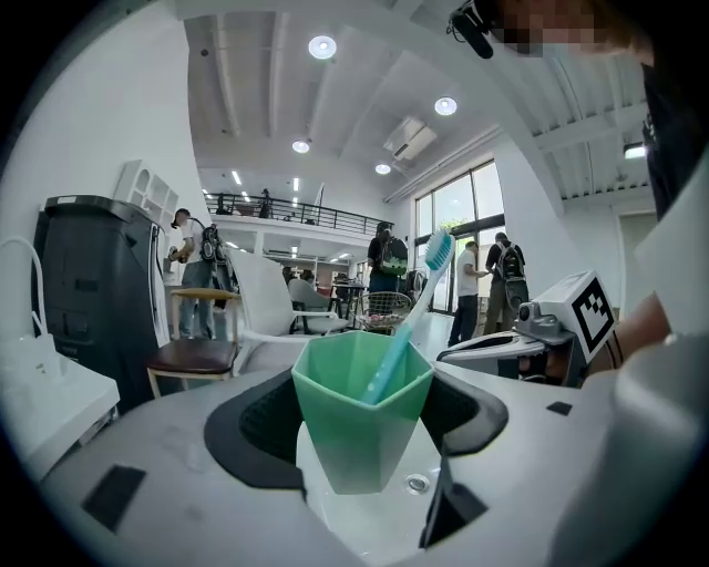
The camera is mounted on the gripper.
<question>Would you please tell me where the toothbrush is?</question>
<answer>The toothbrush is standing in the green cup.</answer>
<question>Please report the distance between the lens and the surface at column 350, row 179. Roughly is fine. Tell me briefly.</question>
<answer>Around 5.7 m.</answer>
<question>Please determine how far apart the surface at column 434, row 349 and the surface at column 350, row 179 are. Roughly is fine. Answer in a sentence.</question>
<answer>It's about 6.2 m.</answer>
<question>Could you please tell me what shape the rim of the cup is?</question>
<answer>Roughly a hexagon.</answer>
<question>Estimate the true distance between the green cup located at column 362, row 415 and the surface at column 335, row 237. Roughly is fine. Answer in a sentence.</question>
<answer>My estimate is 5.9 m.</answer>
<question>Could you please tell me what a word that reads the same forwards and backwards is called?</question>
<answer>It is called a palindrome.</answer>
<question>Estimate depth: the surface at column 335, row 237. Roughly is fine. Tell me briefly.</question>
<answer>5.6 m from the camera.</answer>
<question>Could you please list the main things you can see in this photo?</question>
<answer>I can see a green cup, a toothbrush, parts of a gripper, chairs, several people, a railing, ceiling lights and large windows.</answer>
